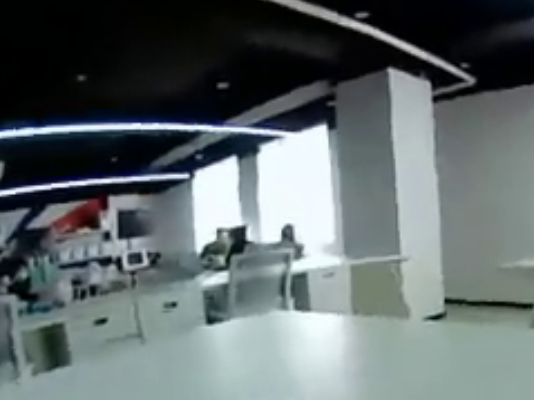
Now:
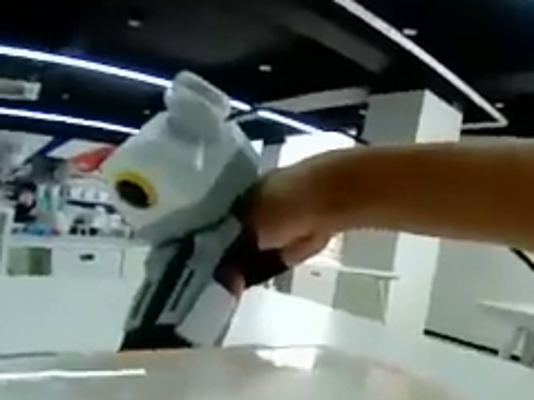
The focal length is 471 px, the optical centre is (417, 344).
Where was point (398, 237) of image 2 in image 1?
[398, 217]
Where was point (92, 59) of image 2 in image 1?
[47, 123]
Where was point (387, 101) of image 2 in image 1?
[353, 88]
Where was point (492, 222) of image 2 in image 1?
moved
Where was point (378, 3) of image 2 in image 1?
out of view
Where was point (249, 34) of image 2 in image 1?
[199, 57]
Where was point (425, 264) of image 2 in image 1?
[431, 236]
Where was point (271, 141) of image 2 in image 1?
[245, 154]
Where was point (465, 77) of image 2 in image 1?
[428, 46]
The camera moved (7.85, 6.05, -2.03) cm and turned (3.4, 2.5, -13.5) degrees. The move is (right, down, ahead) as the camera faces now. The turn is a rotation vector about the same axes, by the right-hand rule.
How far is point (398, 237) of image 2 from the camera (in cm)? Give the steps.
In image 1: (398, 217)
Lens distortion: small
With the camera's turn undone = (398, 217) rotated by (-3.4, -2.5, 13.5) degrees = (405, 243)
Parallax in x = 405 - 398 = 7 px, too small to triangulate
Depth by eye ~ 475.4 cm
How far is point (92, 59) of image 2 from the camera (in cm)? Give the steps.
In image 1: (47, 123)
Lens distortion: too large to triangulate
Depth by eye ~ 355.9 cm
